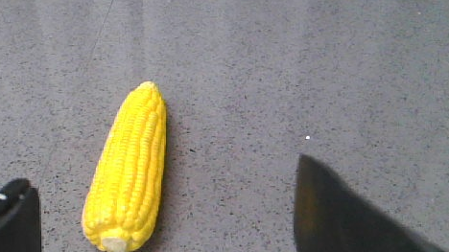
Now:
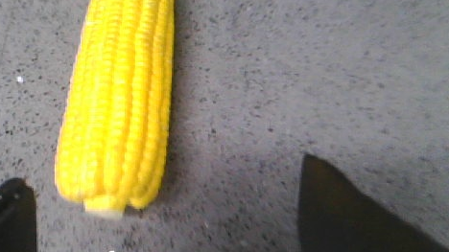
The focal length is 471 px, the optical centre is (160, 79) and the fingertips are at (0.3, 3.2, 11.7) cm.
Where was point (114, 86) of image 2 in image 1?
[126, 162]
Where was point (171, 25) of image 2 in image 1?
[163, 141]
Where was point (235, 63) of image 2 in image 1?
[207, 174]
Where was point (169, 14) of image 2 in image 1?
[162, 134]
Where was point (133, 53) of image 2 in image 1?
[139, 147]
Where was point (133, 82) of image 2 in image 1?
[138, 162]
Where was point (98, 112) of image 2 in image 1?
[115, 175]
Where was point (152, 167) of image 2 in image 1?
[148, 210]
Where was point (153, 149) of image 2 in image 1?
[149, 201]
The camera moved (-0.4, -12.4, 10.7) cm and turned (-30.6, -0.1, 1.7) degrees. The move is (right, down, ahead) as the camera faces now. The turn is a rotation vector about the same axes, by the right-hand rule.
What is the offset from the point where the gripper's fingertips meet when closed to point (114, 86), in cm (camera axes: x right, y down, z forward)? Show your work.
In image 1: (126, 162)
Lens distortion: small
Without the rotation = (126, 162) rotated by (30.6, 0.1, -1.7) degrees = (124, -97)
Parallax in y = -97 - 86 = -183 px
Pixels from centre = -97 - 79 = -176 px
Depth = (focal length × move down - pixels from centre × move ahead) / parallax = (471 × (-12.4) - (-176) × 10.7) / (-183) = (-5840.4 - (-1883.2)) / (-183) = -3957.2 / (-183) = 21.6 cm
Right of the camera = (x - centre x) × depth / focal length = (114 - 160) × 21.6 / 471 = -2.1 cm
Down from the camera = (y - centre y) × depth / focal length = (86 - 79) × 21.6 / 471 = 0.3 cm
Offset = (right, down, depth) - fingertips = (-2.1, 0.3, 21.6) - (0.3, 3.2, 11.7) = (-2.4, -2.9, 9.9) cm
Is that point where the fingertips would close? no
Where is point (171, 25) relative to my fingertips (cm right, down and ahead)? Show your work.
In image 1: (163, 141)
Lens distortion: small
Without the rotation = (163, 141) rotated by (30.6, 0.1, -1.7) degrees = (162, -122)
Parallax in y = -122 - 25 = -147 px
Pixels from centre = -122 - 79 = -201 px
Depth = (focal length × move down - pixels from centre × move ahead) / parallax = (471 × (-12.4) - (-201) × 10.7) / (-147) = (-5840.4 - (-2150.7)) / (-147) = -3689.7 / (-147) = 25.1 cm
Right of the camera = (x - centre x) × depth / focal length = (171 - 160) × 25.1 / 471 = 0.6 cm
Down from the camera = (y - centre y) × depth / focal length = (25 - 79) × 25.1 / 471 = -2.9 cm
Offset = (right, down, depth) - fingertips = (0.6, -2.9, 25.1) - (0.3, 3.2, 11.7) = (0.3, -6.1, 13.4) cm
Is that point where the fingertips would close? no
